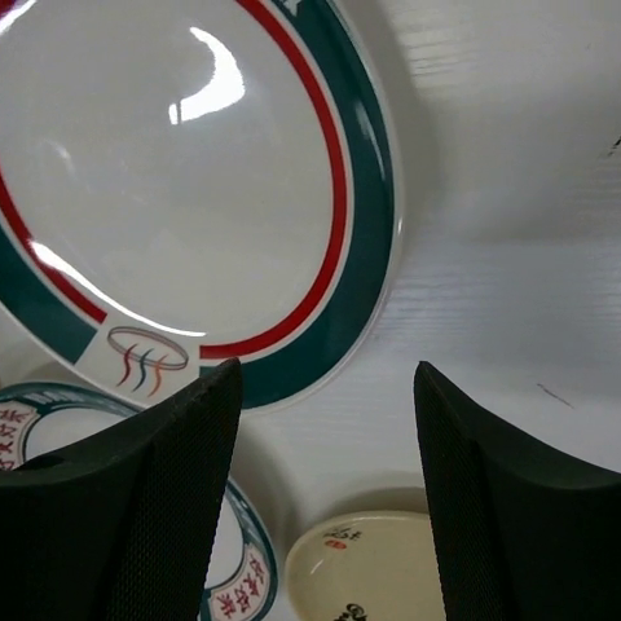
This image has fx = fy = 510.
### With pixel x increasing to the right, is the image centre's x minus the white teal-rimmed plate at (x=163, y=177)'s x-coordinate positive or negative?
Positive

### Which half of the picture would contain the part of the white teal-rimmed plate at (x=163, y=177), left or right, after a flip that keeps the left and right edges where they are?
Left

